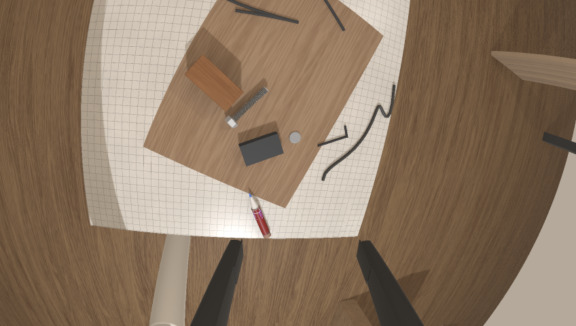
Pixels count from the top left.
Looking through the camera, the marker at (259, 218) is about 457 mm away.
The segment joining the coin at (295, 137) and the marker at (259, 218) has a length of 155 mm.
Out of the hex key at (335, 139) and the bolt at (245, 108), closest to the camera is the bolt.
